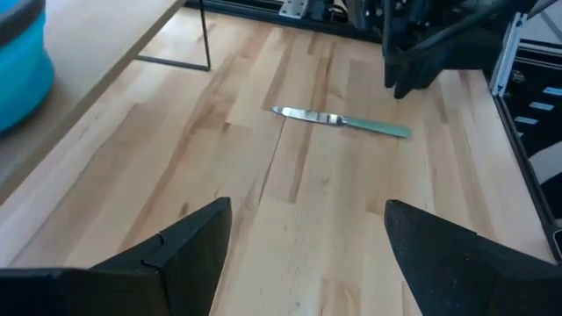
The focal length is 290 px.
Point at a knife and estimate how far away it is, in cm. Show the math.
Pixel: (345, 122)
Edges: (271, 108), (411, 133)
Size in the image = √((411 - 271)² + (133 - 108)²) = 142 px
True size ≈ 22.4 cm
Distance = focal length × true size / size in the image = 290 × 22.4 / 142 = 45.7 cm
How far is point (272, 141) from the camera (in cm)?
41.5
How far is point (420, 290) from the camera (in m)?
0.085
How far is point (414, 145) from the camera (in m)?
0.434
